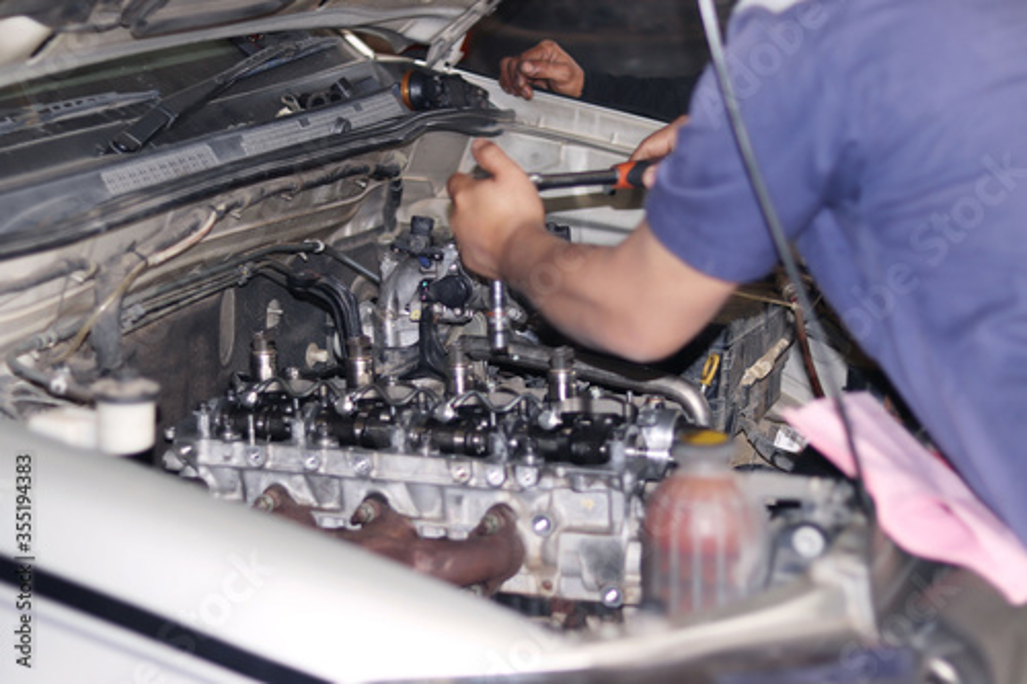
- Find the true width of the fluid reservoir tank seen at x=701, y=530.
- 11 cm.
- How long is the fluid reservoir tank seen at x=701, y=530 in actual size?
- 17 cm.
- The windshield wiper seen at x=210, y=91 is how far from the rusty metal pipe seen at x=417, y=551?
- 72 cm.
